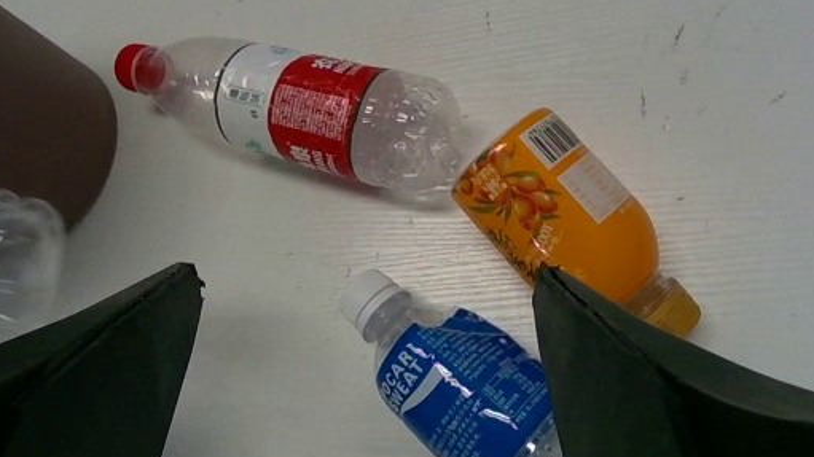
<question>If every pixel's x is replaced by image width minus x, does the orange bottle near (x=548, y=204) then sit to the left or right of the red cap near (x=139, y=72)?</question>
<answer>Left</answer>
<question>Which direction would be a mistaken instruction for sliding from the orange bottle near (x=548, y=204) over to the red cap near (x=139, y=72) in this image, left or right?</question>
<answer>Right</answer>
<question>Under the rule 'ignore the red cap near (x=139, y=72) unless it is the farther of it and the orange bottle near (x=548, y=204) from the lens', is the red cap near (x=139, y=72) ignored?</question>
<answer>No</answer>
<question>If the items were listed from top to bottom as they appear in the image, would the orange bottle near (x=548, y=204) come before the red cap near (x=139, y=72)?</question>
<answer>No</answer>
